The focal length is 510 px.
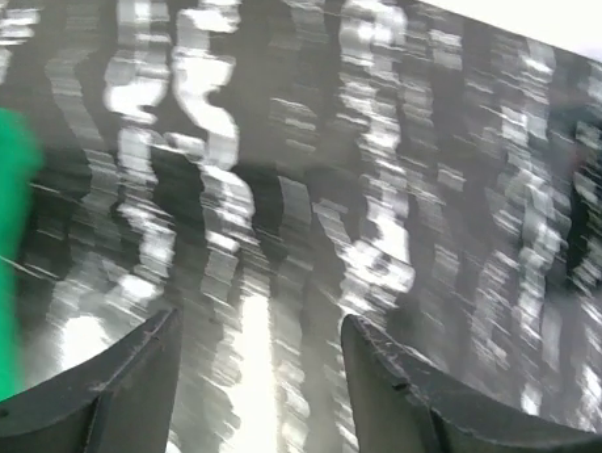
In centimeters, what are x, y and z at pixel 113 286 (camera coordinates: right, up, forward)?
(-9.5, -3.1, 25.2)

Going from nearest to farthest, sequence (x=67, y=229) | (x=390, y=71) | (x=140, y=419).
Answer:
(x=140, y=419)
(x=67, y=229)
(x=390, y=71)

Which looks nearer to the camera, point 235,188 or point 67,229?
point 67,229

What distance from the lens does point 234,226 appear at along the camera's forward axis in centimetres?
29.5

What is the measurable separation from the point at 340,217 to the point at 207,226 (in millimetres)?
98

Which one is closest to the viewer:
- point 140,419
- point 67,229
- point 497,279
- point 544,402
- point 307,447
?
point 140,419

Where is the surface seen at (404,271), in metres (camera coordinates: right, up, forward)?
(0.076, -0.033, 0.382)

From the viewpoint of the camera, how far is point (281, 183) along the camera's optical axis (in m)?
0.315

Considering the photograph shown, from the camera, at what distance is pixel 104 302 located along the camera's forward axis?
24.9 centimetres

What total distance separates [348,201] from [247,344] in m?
0.118

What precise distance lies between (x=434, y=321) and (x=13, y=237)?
0.303 m

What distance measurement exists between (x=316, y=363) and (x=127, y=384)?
25.0 cm

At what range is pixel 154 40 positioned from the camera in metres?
0.267

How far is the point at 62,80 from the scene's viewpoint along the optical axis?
23.9cm

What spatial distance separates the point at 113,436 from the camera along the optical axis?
0.082m

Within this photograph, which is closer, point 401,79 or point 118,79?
point 118,79

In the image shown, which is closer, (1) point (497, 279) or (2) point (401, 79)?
(2) point (401, 79)

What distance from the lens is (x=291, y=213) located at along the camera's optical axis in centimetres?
32.0

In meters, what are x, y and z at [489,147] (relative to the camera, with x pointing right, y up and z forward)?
(0.159, 0.066, 0.446)

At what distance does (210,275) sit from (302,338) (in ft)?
0.256

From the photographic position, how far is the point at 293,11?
12.68 inches

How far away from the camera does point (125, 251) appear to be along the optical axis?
0.256 meters

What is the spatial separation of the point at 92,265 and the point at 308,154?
150 mm
